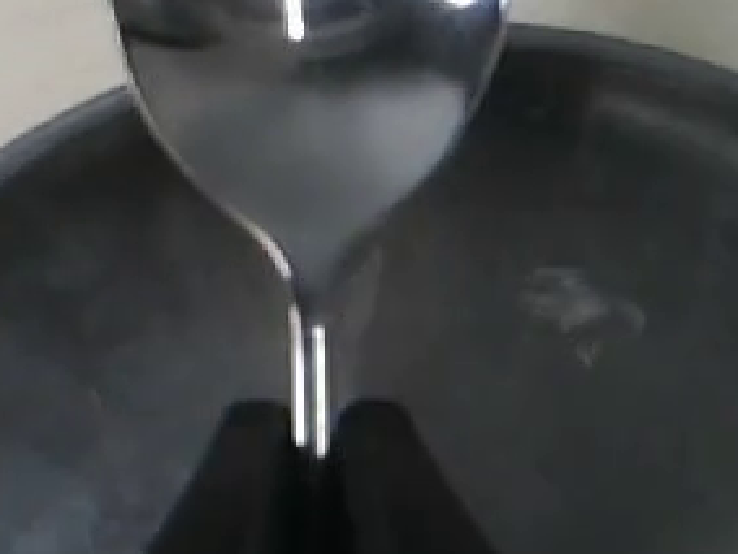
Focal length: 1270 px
Depth to pixel (6, 516), please. Use mm. Digits only.
Answer: 162
Which is closest to the camera between pixel (232, 159) and pixel (713, 511)?
Answer: pixel (232, 159)
Along the viewing direction, how far away is pixel (9, 355)? Use mm. Digits only.
Answer: 164
Guess how far pixel (635, 87) is from the lens. Use mm. Digits only.
Answer: 165
Give me the range from the camera to pixel (505, 495). Use mm. Digits only.
Answer: 165
What's the distance to pixel (128, 287) from the camera position? Use mm. Digits only.
Answer: 166
